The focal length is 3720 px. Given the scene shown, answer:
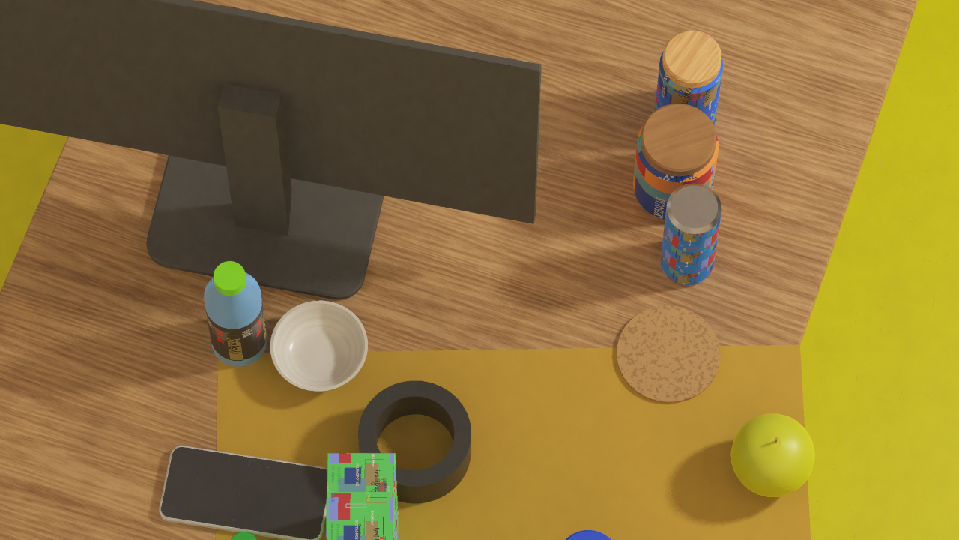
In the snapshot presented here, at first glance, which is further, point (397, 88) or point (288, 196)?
point (288, 196)

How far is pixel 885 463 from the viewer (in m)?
4.40

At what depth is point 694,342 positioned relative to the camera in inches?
143.66

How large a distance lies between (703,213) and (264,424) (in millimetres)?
473

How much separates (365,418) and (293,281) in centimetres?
17.9

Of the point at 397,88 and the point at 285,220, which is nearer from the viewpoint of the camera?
the point at 397,88

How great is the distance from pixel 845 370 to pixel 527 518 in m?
0.96

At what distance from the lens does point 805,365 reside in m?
4.45

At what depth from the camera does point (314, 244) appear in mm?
3684

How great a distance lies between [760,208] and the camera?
3.71 m

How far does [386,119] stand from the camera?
3.46 m

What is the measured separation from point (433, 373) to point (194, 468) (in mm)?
252

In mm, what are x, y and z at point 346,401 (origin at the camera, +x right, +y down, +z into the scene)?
(-130, 128, 3628)

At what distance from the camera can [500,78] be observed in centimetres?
332.9

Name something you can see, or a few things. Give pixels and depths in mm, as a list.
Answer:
- coaster (668, 354): 3644 mm
- bowl (318, 346): 3646 mm

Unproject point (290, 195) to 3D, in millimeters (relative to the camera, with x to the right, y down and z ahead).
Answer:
(-185, -73, 3642)

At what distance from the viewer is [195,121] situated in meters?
3.55
